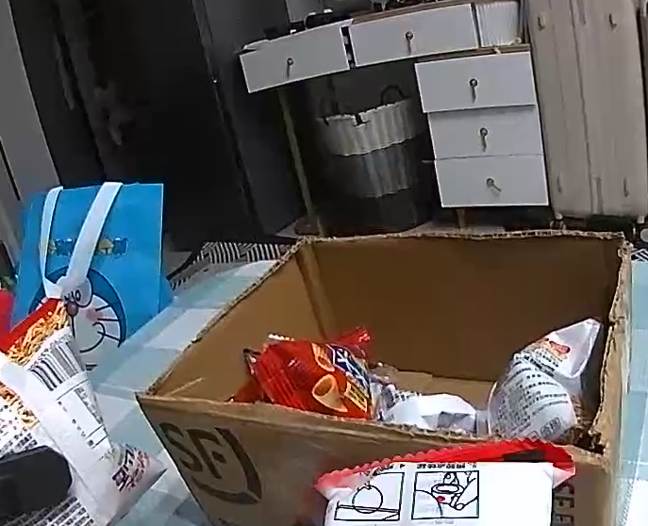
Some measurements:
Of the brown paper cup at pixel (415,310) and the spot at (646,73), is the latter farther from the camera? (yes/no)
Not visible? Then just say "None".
None
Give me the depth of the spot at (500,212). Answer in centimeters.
189 centimeters
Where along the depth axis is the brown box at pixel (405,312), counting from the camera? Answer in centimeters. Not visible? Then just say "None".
36 centimeters
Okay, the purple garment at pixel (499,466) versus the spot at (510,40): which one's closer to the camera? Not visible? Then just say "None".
None
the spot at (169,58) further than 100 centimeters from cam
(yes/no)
yes
